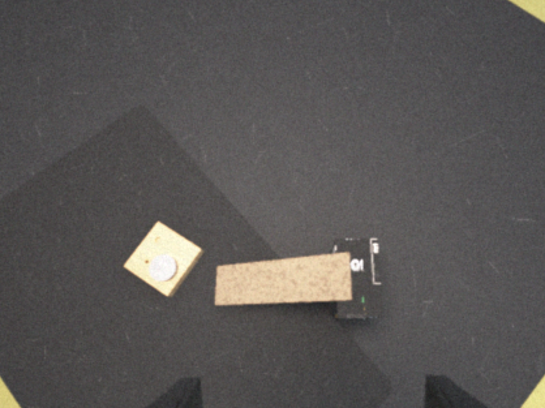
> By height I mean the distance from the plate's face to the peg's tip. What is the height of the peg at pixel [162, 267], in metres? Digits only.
0.009
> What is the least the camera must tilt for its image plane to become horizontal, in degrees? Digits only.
22
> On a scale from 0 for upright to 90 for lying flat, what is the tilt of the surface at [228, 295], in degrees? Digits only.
64
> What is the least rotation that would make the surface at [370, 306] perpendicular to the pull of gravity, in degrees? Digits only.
0
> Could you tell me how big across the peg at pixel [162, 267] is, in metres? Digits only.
0.034
